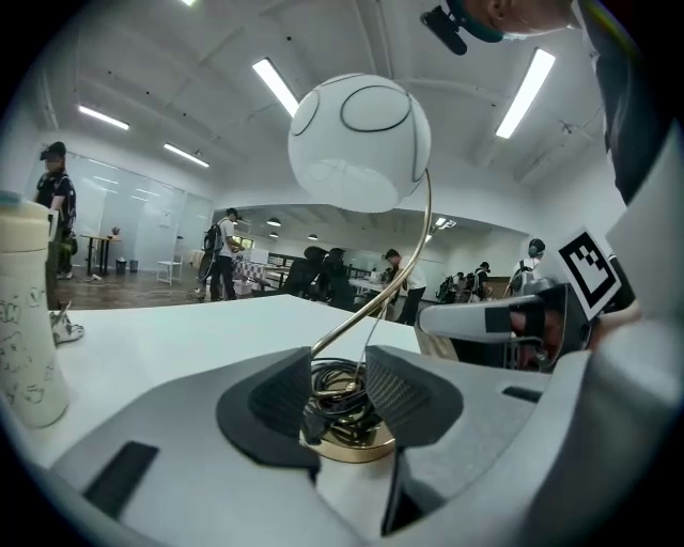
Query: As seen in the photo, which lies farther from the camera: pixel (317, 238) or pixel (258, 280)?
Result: Pixel (317, 238).
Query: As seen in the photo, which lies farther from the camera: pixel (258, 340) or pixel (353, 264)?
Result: Pixel (353, 264).
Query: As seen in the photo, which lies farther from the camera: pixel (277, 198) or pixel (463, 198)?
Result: Pixel (277, 198).
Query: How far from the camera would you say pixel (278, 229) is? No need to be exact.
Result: 5.6 metres.
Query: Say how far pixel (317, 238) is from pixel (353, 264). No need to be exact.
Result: 1.5 metres.
